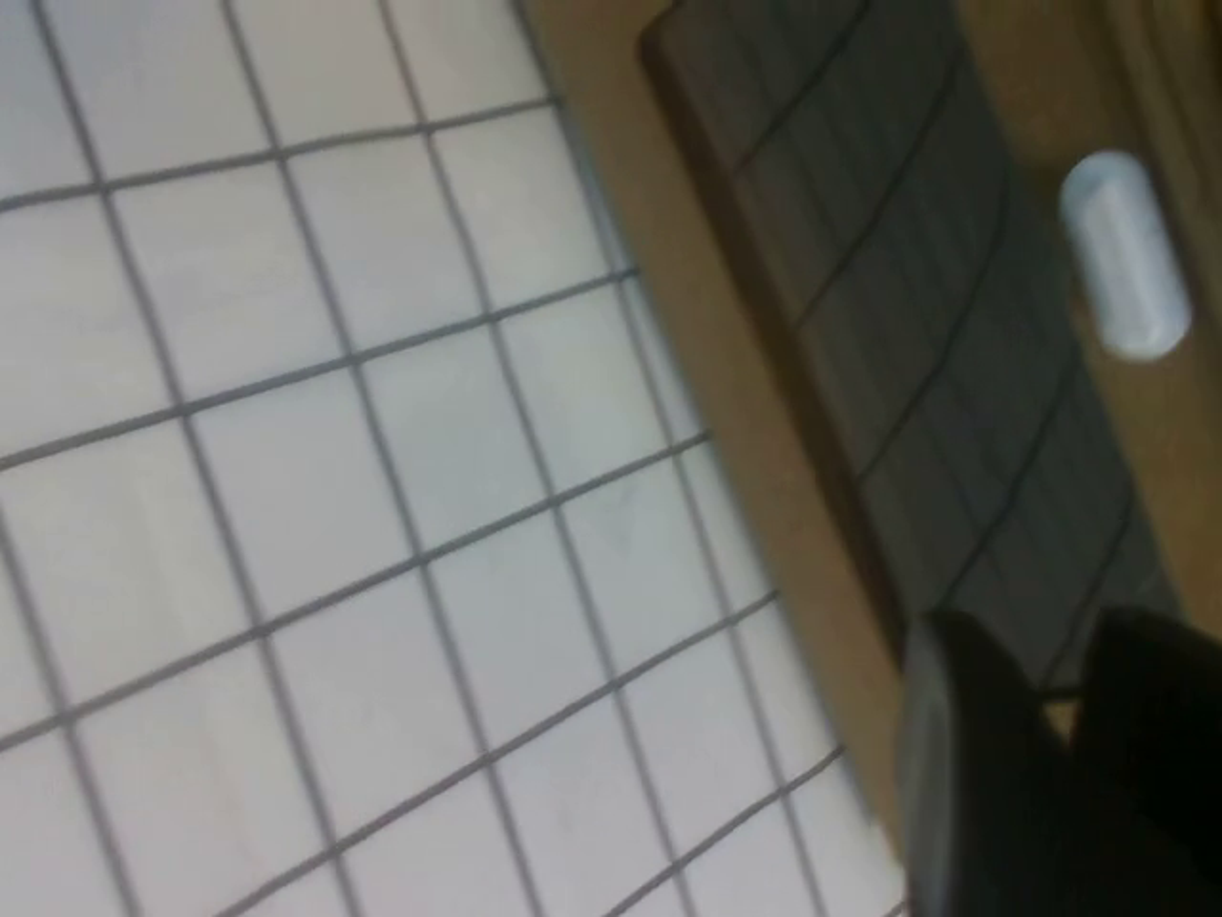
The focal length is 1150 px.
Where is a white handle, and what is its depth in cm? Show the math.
Pixel: (1125, 256)
Endpoints: (1091, 155), (1158, 359)
Apparent size = sqrt((1158 - 1091)^2 + (359 - 155)^2) = 215 px
True size ≈ 4.0 cm
Distance from the camera = focal length * true size / apparent size = 1150 * 4.0 / 215 = 21.4 cm
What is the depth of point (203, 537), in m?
0.253
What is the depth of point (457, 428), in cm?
29.3
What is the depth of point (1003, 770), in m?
0.058
